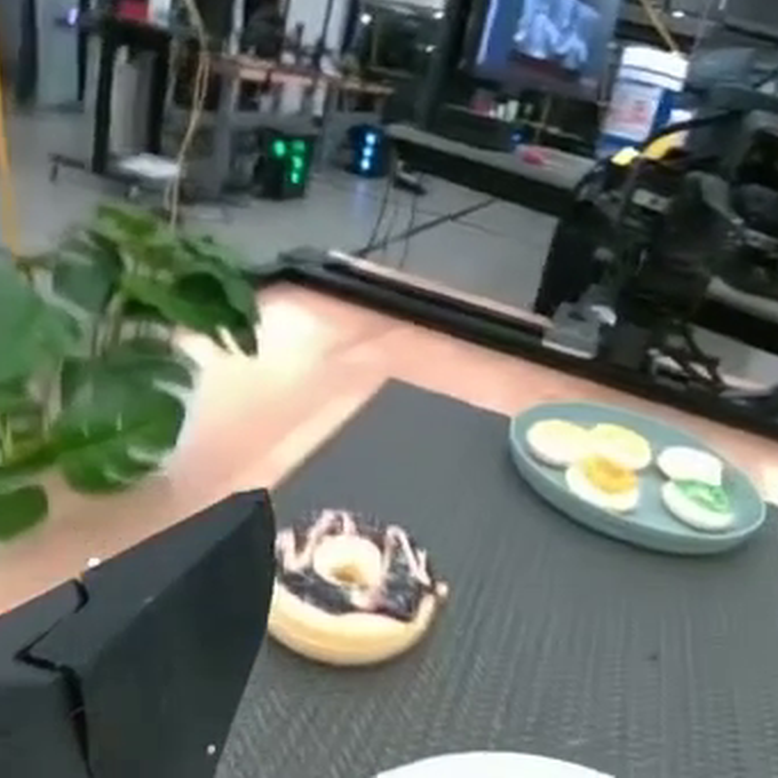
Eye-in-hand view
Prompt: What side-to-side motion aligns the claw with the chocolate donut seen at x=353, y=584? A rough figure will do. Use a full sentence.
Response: The lateral shift required before the jaws line up with the chocolate donut seen at x=353, y=584 is 6 centimeters left.

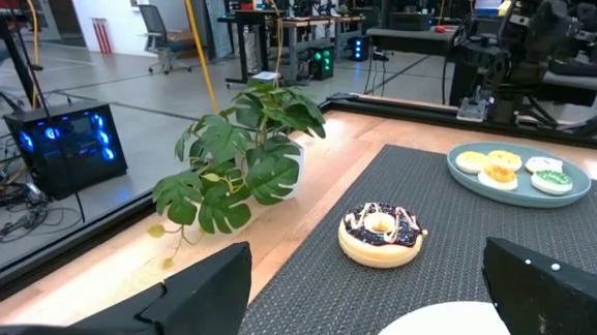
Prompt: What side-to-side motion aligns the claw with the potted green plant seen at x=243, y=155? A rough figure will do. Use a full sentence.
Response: The lateral shift required before the jaws line up with the potted green plant seen at x=243, y=155 is 11 centimeters left.

